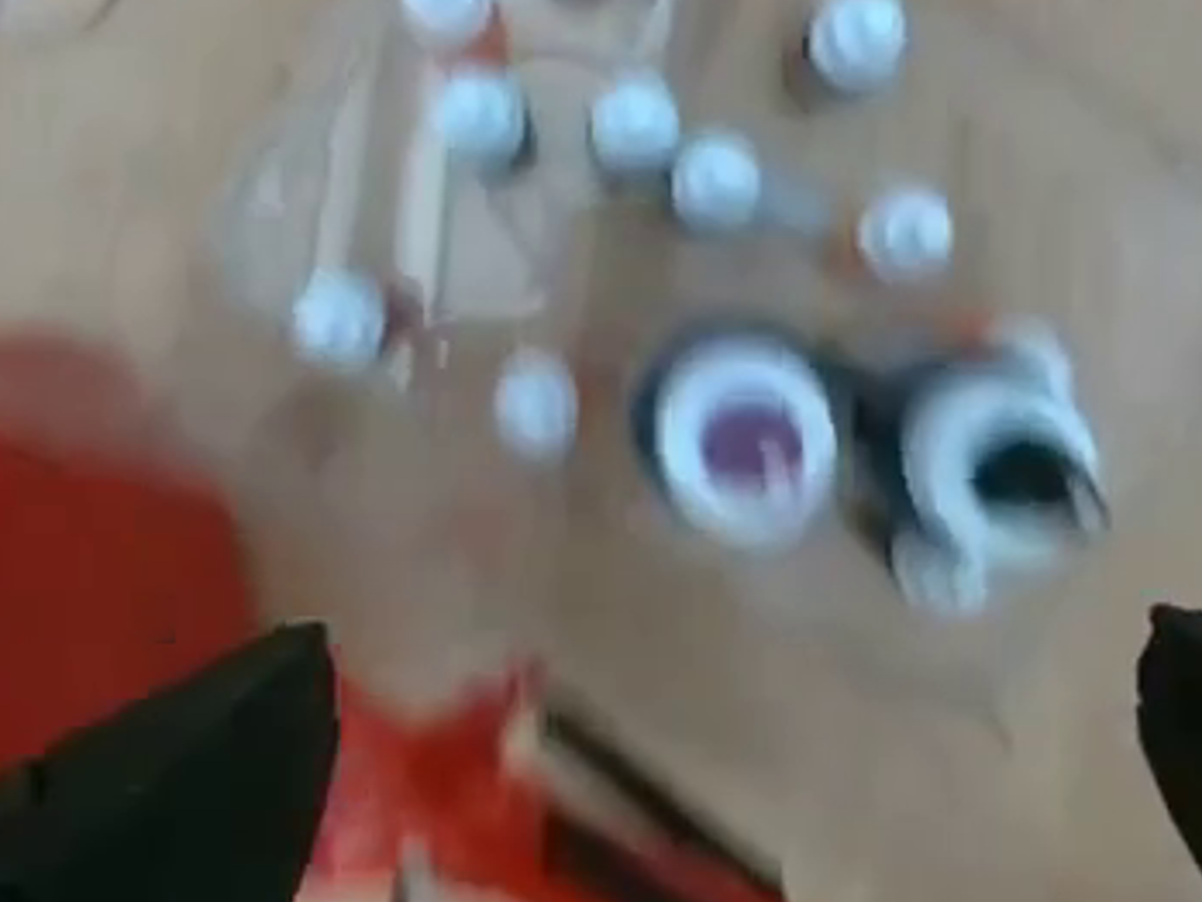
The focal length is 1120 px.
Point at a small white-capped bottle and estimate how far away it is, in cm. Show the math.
Location: (483, 122)
Endpoints: (435, 120), (528, 120)
Apparent size = 528 - 435 = 93 px
Real size ≈ 1.9 cm
Distance from the camera = focal length * real size / apparent size = 1120 * 1.9 / 93 = 22.9 cm
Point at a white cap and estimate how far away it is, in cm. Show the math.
Location: (859, 29)
Endpoints: (811, 36), (904, 36)
Apparent size = 904 - 811 = 93 px
Real size ≈ 1.8 cm
Distance from the camera = focal length * real size / apparent size = 1120 * 1.8 / 93 = 21.7 cm
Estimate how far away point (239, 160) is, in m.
0.24
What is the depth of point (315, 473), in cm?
25.9
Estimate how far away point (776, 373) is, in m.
0.16
